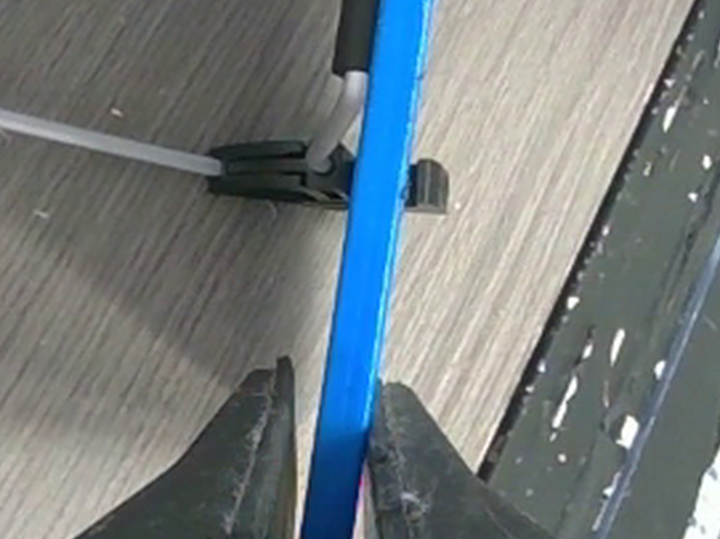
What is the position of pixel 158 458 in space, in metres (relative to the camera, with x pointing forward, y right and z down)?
(0.317, -0.056, 0.052)

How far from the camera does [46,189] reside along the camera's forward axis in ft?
0.97

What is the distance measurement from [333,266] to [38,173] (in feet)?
0.32

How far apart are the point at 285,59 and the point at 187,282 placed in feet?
0.24

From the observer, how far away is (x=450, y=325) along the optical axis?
0.38 meters

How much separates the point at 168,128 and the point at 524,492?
184mm

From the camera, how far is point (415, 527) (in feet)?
0.30

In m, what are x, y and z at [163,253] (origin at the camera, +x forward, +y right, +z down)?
(0.317, -0.054, -0.004)

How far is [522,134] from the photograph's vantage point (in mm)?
401

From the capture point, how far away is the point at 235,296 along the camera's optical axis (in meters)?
0.33

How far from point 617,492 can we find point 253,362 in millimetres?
169

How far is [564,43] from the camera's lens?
0.41m

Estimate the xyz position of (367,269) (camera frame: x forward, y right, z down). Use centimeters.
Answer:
(12.5, 0.1, 0.0)

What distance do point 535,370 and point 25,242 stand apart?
19.2 cm

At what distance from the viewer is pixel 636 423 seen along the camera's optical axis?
440mm

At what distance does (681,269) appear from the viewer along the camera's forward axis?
45.5cm

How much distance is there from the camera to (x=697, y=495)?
0.46 meters
